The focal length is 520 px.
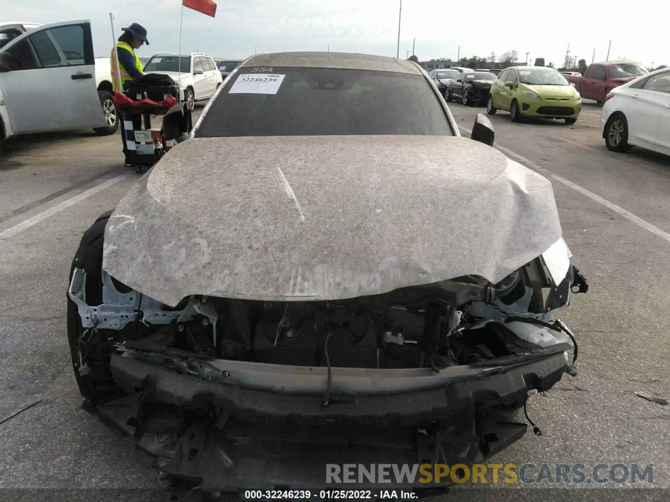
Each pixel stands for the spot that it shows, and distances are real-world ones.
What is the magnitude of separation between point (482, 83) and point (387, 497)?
20.4 meters

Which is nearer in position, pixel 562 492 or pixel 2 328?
pixel 562 492

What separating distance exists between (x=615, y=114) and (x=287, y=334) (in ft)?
33.2

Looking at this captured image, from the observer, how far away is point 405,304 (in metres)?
1.97

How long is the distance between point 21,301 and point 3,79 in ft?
19.3

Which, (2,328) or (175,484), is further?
(2,328)

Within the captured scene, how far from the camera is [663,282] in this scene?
4281 mm

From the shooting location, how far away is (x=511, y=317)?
2.30 m

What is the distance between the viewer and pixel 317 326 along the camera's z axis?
2.01 metres

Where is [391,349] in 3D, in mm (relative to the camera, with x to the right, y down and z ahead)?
(234, 408, 2141)

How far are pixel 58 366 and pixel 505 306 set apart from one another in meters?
2.45

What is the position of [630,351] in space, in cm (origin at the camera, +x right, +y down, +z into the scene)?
(186, 64, 327)

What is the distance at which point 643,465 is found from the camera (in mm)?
2344

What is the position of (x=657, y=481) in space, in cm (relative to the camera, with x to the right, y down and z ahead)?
(141, 101, 226)

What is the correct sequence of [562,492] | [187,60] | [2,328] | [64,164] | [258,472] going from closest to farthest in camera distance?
[258,472]
[562,492]
[2,328]
[64,164]
[187,60]

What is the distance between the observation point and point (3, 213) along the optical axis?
5.86 metres

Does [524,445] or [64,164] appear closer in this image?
[524,445]

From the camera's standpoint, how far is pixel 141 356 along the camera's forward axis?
78.4 inches

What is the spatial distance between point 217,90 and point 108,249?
2.09m

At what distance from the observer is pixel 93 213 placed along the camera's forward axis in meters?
5.76

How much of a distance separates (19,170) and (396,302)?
7901 mm

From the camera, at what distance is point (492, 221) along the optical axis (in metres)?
2.08

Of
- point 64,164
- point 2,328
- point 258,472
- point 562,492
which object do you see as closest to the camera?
point 258,472
